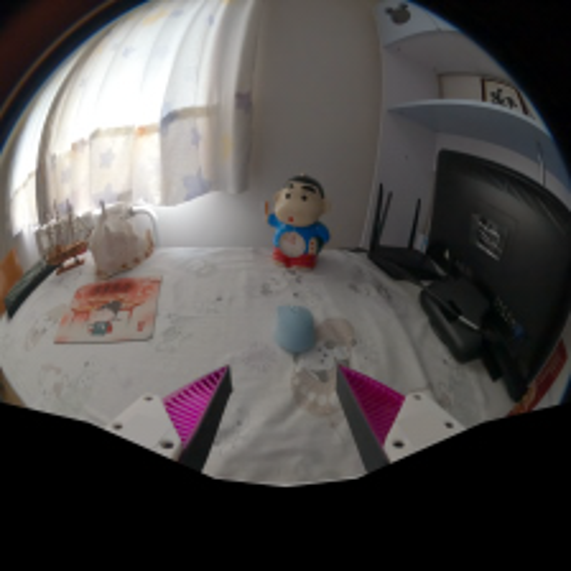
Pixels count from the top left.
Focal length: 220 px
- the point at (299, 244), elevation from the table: 6.7 cm
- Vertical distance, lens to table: 26.7 cm
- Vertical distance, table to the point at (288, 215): 13.7 cm
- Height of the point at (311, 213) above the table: 14.6 cm
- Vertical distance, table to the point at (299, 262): 2.1 cm
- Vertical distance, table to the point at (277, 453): 0.0 cm
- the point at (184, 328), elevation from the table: 0.0 cm
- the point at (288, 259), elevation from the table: 2.2 cm
